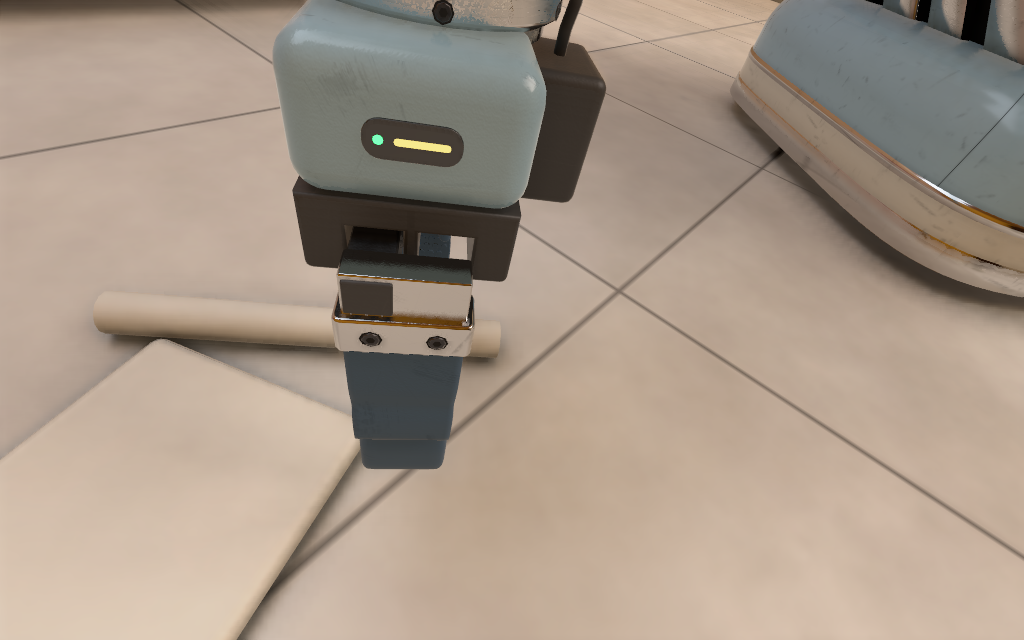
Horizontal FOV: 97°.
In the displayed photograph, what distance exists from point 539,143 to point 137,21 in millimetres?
639

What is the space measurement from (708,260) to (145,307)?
1.286 ft

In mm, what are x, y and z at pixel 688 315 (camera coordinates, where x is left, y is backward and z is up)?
(-130, -336, 3)

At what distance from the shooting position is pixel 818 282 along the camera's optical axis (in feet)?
1.321

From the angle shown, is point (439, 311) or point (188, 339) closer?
point (439, 311)

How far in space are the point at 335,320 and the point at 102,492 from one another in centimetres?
15.5

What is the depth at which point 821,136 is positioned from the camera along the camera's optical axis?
508mm

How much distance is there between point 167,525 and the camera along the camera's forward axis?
0.559ft

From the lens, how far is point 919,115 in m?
0.409

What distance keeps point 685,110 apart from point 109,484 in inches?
28.81

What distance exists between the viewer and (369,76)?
78mm

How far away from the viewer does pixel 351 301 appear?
0.096 m

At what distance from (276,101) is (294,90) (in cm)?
44.4

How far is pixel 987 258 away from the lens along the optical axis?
0.393m

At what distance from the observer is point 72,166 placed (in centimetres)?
31.8

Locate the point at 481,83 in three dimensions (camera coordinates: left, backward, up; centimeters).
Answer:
(0.5, -8.1, 4.2)

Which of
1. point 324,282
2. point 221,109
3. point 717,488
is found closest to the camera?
point 717,488

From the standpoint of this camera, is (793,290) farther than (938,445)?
Yes

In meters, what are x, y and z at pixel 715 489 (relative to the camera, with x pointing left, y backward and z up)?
(-0.107, -0.240, -0.089)

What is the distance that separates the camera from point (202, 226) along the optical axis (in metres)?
0.302

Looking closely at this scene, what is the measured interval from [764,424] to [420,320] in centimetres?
25.5

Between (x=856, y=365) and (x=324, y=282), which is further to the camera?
(x=856, y=365)

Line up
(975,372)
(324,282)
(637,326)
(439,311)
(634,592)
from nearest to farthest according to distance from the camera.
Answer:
(439,311) → (634,592) → (324,282) → (637,326) → (975,372)
